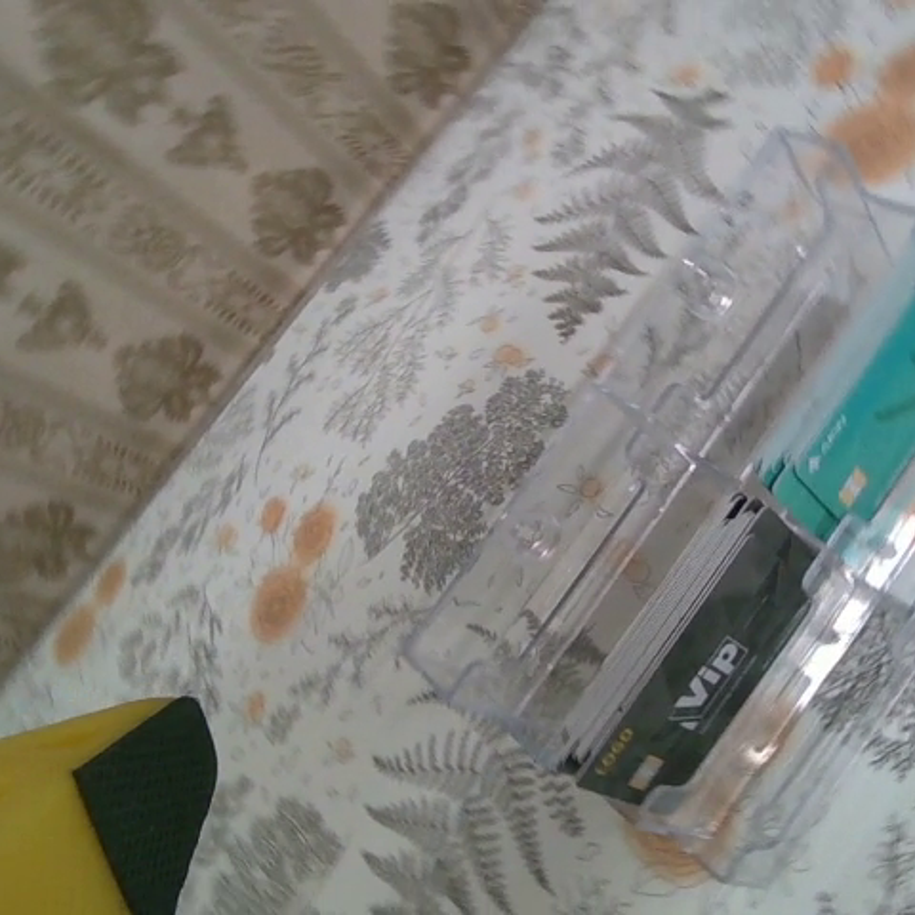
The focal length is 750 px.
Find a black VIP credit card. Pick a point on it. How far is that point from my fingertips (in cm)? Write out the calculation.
Where the fingertips would meet: at (569, 730), depth ≈ 9.4 cm
Black VIP credit card: at (656, 744), depth ≈ 21.2 cm
Ahead = object depth − fingertip depth = 21.2 − 9.4 = 11.8 cm
Right of the fingertips ≈ 2.7 cm
Down from the fingertips ≈ 4.7 cm
Total distance = √(ahead² + right² + down²) = √(11.8² + 2.7² + 4.7²) = 13.0 cm
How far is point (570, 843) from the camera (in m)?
0.273
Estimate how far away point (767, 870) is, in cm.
23.9
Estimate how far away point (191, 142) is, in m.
0.437
